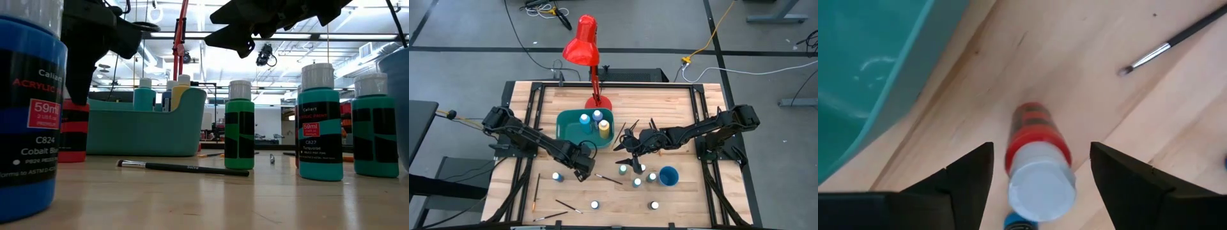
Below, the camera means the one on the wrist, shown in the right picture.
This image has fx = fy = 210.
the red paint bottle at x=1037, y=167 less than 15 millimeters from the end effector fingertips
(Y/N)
N
